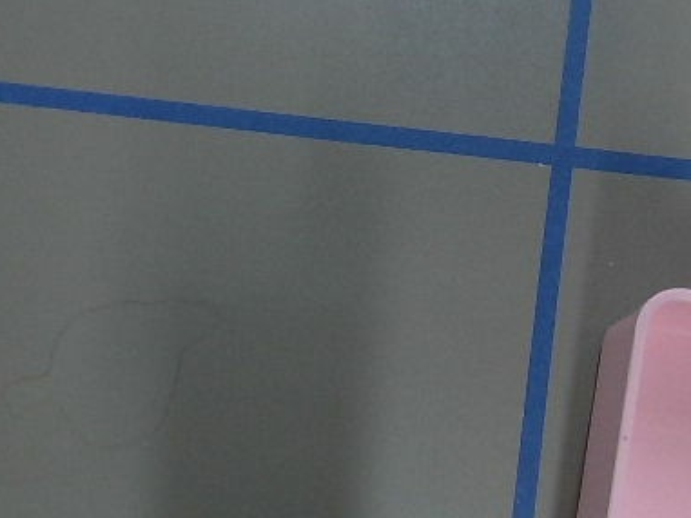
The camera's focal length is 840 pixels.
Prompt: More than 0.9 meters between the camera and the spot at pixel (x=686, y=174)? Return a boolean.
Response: False

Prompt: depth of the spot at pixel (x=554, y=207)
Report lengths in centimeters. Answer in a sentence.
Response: Seen from the camera, the spot at pixel (x=554, y=207) lies at a depth of 39.2 centimeters.

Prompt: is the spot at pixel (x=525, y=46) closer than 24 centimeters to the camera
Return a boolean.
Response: False

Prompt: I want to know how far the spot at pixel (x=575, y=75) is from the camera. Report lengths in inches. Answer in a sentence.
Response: The camera is separated from the spot at pixel (x=575, y=75) by 15.6 inches.

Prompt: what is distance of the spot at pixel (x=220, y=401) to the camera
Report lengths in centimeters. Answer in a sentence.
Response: The range from the camera to the spot at pixel (x=220, y=401) is 40.4 centimeters.

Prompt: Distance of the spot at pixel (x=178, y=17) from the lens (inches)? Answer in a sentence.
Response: From the viewpoint of this photo, the spot at pixel (x=178, y=17) is 16.5 inches away.

